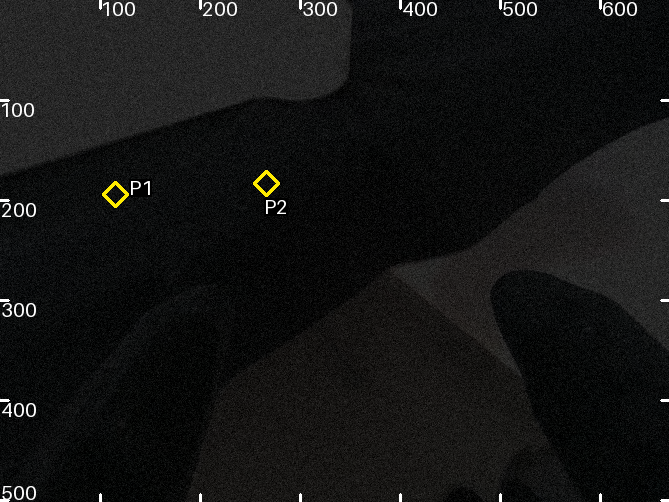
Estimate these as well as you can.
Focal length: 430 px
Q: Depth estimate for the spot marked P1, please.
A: 0.219 m from the camera.
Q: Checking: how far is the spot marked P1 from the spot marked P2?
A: The distance is about 0.077 m.
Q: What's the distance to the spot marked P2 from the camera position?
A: I'd estimate 0.232 m.
